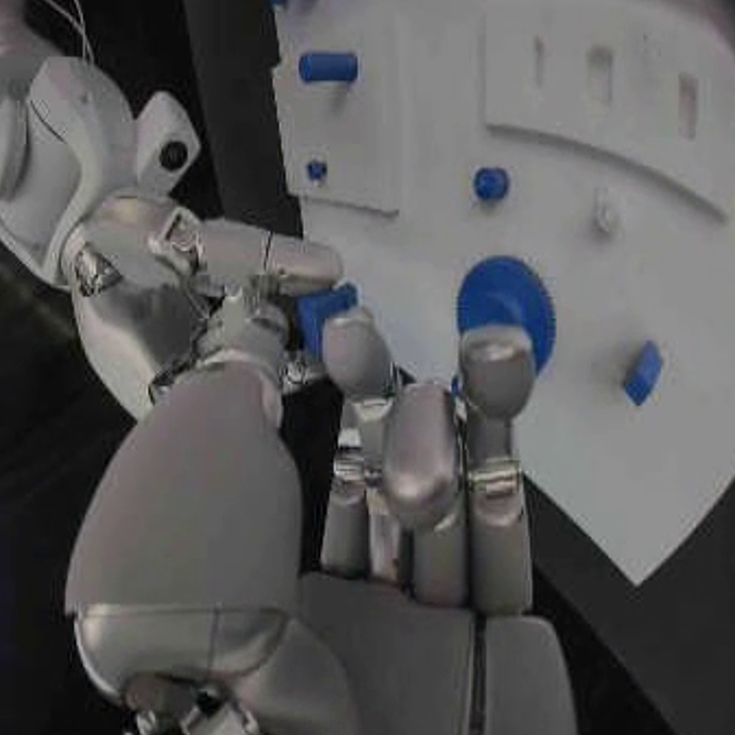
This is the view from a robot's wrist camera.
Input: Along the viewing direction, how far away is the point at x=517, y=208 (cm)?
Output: 14.0 cm
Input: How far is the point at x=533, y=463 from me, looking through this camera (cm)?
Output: 18.1 cm
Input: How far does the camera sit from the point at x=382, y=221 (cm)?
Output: 22.3 cm
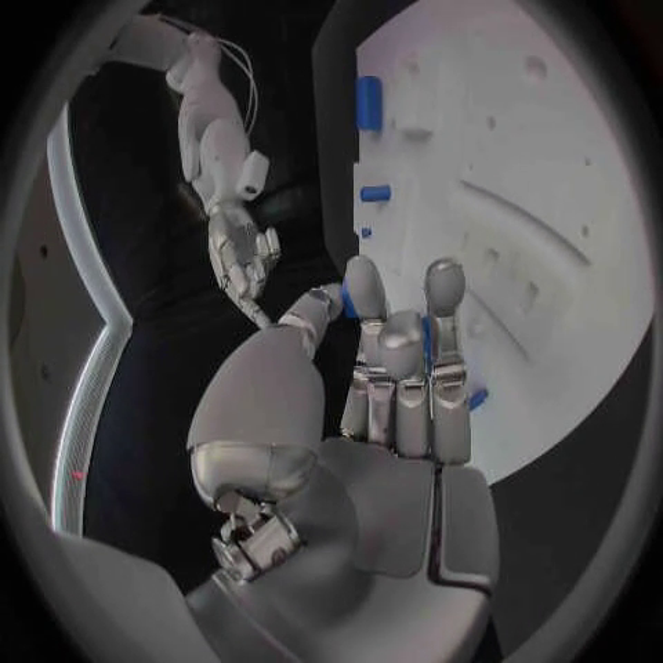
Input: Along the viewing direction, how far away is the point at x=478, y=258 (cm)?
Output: 11.7 cm
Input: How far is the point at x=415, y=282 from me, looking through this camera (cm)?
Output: 22.1 cm
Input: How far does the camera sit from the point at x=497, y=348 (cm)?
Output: 11.9 cm
